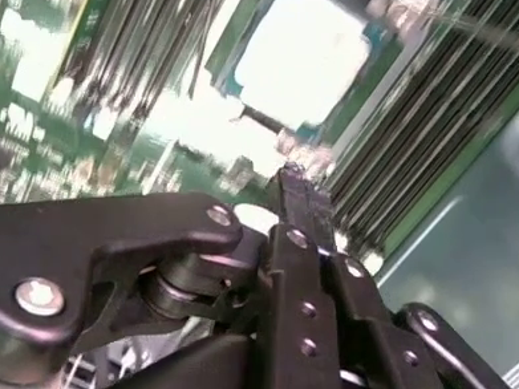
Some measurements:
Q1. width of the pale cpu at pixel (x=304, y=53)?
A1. roughly 4.3cm

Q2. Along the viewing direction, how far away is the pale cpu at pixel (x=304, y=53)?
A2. The camera is 20.8cm from the pale cpu at pixel (x=304, y=53).

